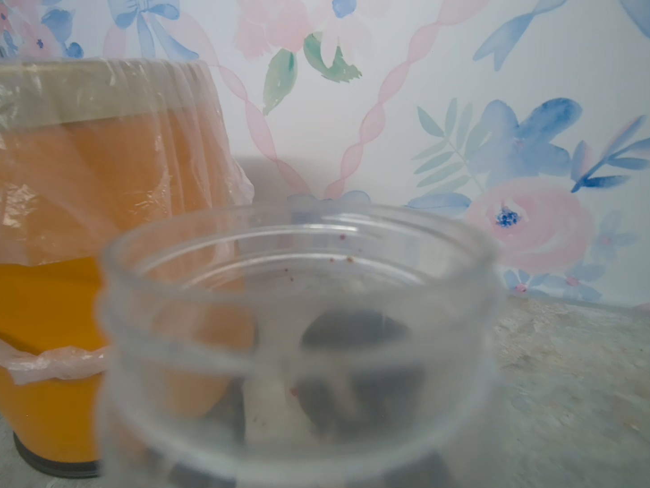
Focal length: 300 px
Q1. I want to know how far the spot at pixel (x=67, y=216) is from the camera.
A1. 15.9 centimetres

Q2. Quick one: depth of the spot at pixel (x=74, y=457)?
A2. 23.6 centimetres

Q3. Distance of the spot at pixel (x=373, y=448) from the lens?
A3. 21.6 centimetres

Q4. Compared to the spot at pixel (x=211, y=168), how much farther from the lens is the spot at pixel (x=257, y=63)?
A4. 18.8 centimetres

